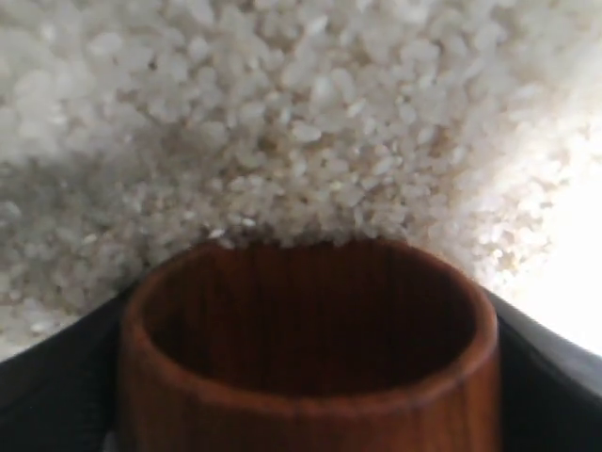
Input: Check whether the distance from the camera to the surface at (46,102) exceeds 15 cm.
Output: No.
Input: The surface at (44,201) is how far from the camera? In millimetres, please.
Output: 94
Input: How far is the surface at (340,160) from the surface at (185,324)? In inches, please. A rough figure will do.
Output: 2
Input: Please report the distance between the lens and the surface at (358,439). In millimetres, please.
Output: 66
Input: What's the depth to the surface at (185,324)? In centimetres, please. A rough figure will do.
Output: 10
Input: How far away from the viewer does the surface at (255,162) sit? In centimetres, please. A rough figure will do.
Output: 10
